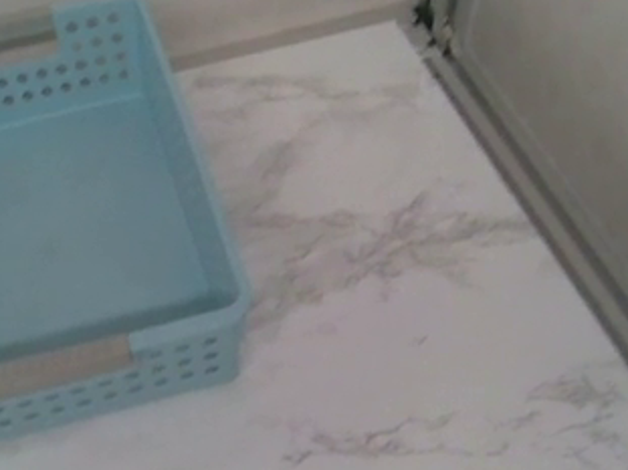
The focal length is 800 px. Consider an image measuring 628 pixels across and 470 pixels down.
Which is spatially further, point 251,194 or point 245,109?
point 245,109

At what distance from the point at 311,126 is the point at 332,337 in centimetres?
18.4

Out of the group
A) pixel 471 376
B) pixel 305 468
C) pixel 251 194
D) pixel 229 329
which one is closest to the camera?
pixel 229 329

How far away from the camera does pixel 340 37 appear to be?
2.180ft

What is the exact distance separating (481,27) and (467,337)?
0.318 meters

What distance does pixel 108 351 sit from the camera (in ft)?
1.217

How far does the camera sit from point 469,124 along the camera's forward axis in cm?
60.5

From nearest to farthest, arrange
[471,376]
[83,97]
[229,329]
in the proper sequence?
1. [229,329]
2. [471,376]
3. [83,97]

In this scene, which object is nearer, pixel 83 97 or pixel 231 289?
pixel 231 289

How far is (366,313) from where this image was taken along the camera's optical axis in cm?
49.1

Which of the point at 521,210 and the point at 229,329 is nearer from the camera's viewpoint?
the point at 229,329

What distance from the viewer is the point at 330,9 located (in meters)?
0.697

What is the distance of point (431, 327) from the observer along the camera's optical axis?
48.6 centimetres

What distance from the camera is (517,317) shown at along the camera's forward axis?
49.4 centimetres

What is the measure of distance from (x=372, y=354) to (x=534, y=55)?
0.940ft

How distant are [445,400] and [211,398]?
132mm

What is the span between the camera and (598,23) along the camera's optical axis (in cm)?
55.4

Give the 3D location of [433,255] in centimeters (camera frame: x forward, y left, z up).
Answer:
(52.2, -7.4, -1.4)

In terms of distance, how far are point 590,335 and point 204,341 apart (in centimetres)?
23.0

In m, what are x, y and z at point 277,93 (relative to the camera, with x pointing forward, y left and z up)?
(0.621, 0.029, 0.106)

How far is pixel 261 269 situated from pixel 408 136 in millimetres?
158

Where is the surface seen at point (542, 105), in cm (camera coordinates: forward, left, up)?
(63.4, -16.6, 9.4)

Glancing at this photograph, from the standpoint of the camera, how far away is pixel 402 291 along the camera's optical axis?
503 millimetres
